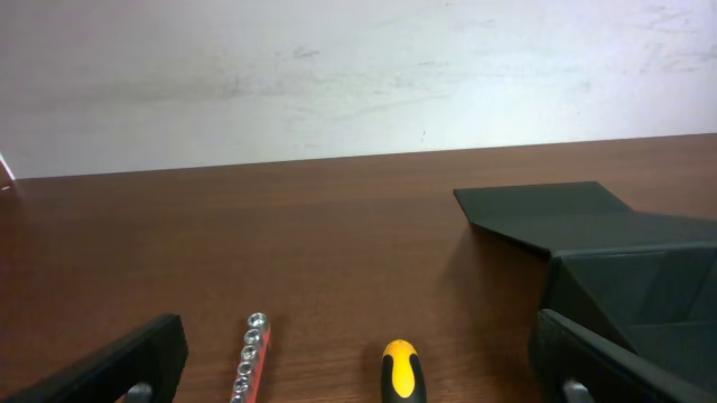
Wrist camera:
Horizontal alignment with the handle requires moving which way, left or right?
right
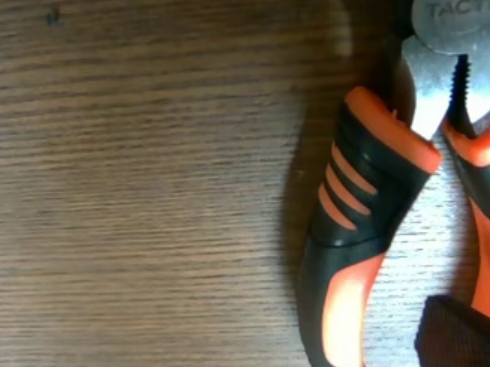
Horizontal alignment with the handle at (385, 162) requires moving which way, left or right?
right
